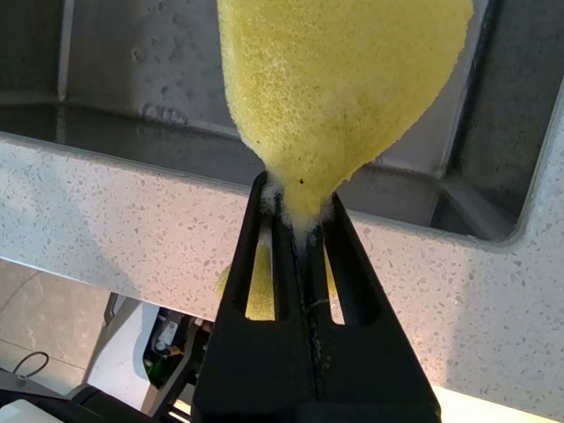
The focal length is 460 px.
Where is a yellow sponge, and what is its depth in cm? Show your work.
Position in the image: (343, 18)
Edge pixels: (226, 90), (440, 90)
Size in pixels = 440 - 226 = 214 px
True size: about 4.6 cm
Distance = focal length * true size / size in pixels = 460 * 4.6 / 214 = 9.9 cm
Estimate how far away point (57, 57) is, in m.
0.563
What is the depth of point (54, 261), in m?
0.370
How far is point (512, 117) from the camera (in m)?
0.330
